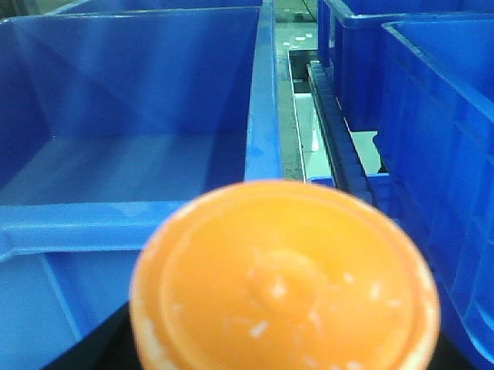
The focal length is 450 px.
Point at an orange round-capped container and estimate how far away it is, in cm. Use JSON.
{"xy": [284, 300], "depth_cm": 7.2}
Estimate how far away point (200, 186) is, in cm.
53.1
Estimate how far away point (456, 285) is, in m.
0.354
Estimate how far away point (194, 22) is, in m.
0.563
